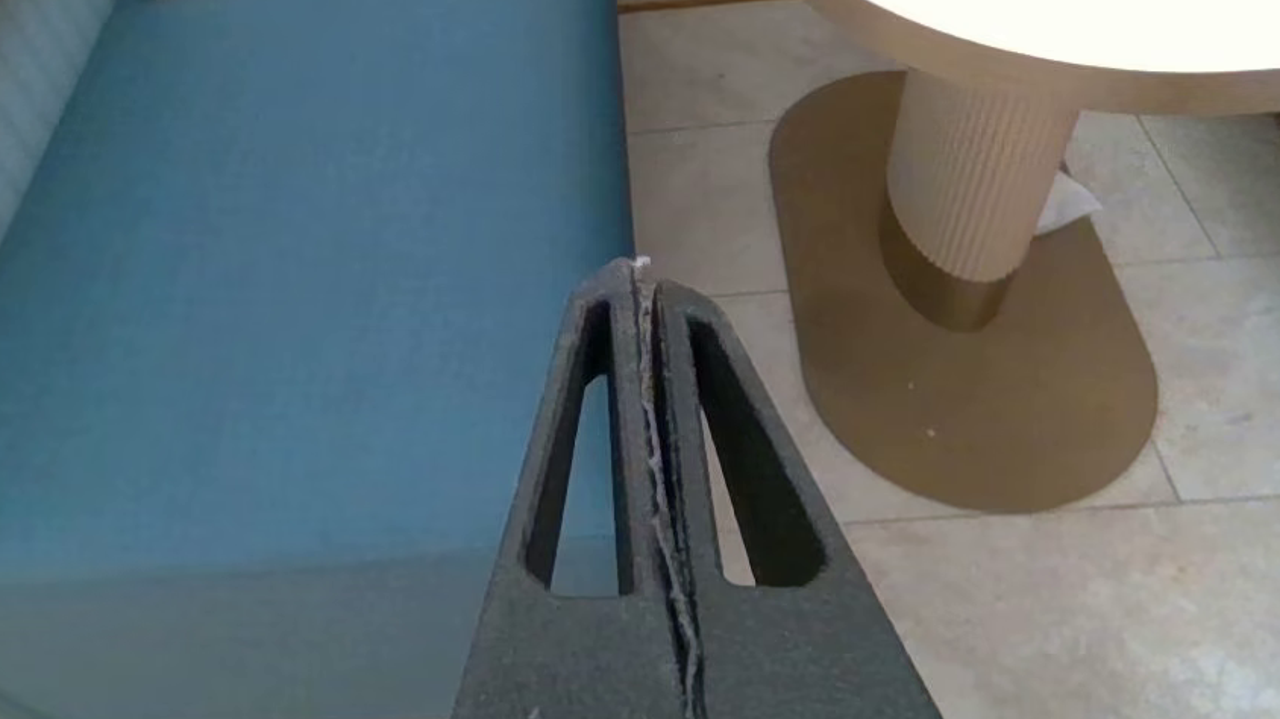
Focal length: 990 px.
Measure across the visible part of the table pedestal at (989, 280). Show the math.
Actual size ≈ 41.6 cm
Edges: (797, 339), (1101, 247)
Apparent size = √((1101 - 797)² + (339 - 247)²) = 318 px
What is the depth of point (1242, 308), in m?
1.174
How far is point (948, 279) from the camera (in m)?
1.157
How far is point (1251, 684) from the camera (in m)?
0.918
